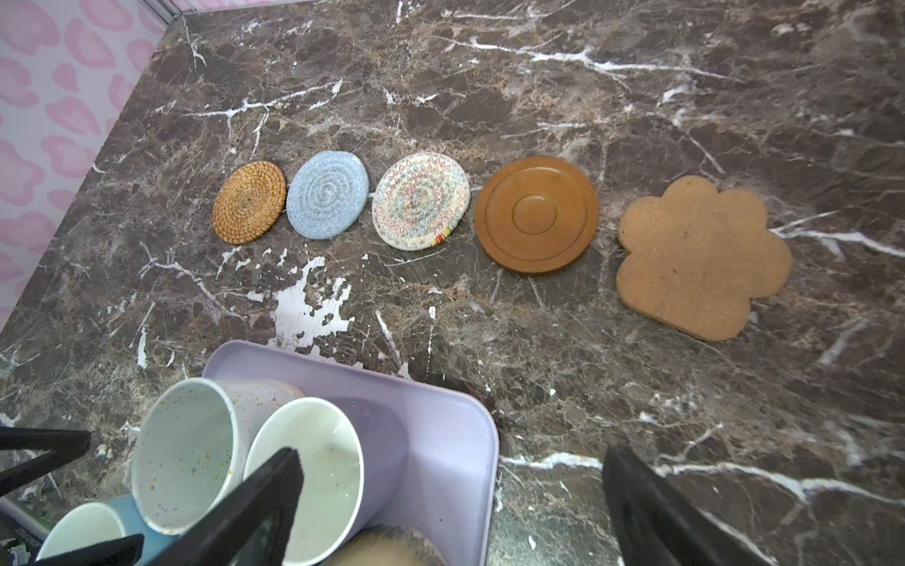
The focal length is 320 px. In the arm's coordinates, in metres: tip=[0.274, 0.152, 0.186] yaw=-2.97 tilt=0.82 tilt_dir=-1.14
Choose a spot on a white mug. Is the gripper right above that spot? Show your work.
White mug: at (205, 419)
Where the gripper would land: (504, 421)
Error right in the picture ≈ -0.230 m
Error up in the picture ≈ 0.003 m
Picture right, in the arm's axes = (cos(yaw), sin(yaw)) = (cos(-2.97), sin(-2.97)) = (-0.985, -0.171)
Picture up, in the arm's axes = (-sin(yaw), cos(yaw)) = (0.171, -0.985)
Move = error right × picture right + error up × picture up = -0.230 × (-0.985, -0.171) + 0.003 × (0.171, -0.985) = (0.227, 0.036) m
New position = tip + move = (0.274, 0.152) + (0.227, 0.036) = (0.501, 0.188) m
Distance to move = √(0.227² + 0.036²) = 0.230 m
Lined up (within 0.02 m)? 0.230 ≥ 0.02, so no
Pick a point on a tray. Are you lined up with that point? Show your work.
Tray: at (441, 502)
Where the gripper would land: (504, 421)
Error right in the picture ≈ -0.052 m
Error up in the picture ≈ -0.055 m
Picture right, in the arm's axes = (cos(yaw), sin(yaw)) = (cos(-2.97), sin(-2.97)) = (-0.985, -0.171)
Picture up, in the arm's axes = (-sin(yaw), cos(yaw)) = (0.171, -0.985)
Move = error right × picture right + error up × picture up = -0.052 × (-0.985, -0.171) + (-0.055) × (0.171, -0.985) = (0.042, 0.063) m
New position = tip + move = (0.274, 0.152) + (0.042, 0.063) = (0.316, 0.215) m
Distance to move = √(0.042² + 0.063²) = 0.076 m
Lined up (within 0.02 m)? 0.076 ≥ 0.02, so no
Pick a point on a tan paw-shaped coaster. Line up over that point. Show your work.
Tan paw-shaped coaster: at (705, 260)
Where the gripper would land: (504, 421)
Error right in the picture ≈ 0.163 m
Error up in the picture ≈ 0.110 m
Picture right, in the arm's axes = (cos(yaw), sin(yaw)) = (cos(-2.97), sin(-2.97)) = (-0.985, -0.171)
Picture up, in the arm's axes = (-sin(yaw), cos(yaw)) = (0.171, -0.985)
Move = error right × picture right + error up × picture up = 0.163 × (-0.985, -0.171) + 0.110 × (0.171, -0.985) = (-0.142, -0.136) m
New position = tip + move = (0.274, 0.152) + (-0.142, -0.136) = (0.132, 0.016) m
Distance to move = √((-0.142)² + (-0.136)²) = 0.197 m
Lined up to begin with (within 0.02 m)? 0.197 ≥ 0.02, so no
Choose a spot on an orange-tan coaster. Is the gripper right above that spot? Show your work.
Orange-tan coaster: at (250, 201)
Where the gripper would land: (504, 421)
Error right in the picture ≈ -0.295 m
Error up in the picture ≈ 0.234 m
Picture right, in the arm's axes = (cos(yaw), sin(yaw)) = (cos(-2.97), sin(-2.97)) = (-0.985, -0.171)
Picture up, in the arm's axes = (-sin(yaw), cos(yaw)) = (0.171, -0.985)
Move = error right × picture right + error up × picture up = -0.295 × (-0.985, -0.171) + 0.234 × (0.171, -0.985) = (0.331, -0.180) m
New position = tip + move = (0.274, 0.152) + (0.331, -0.180) = (0.605, -0.028) m
Distance to move = √(0.331² + (-0.180)²) = 0.377 m
Lined up (within 0.02 m)? 0.377 ≥ 0.02, so no
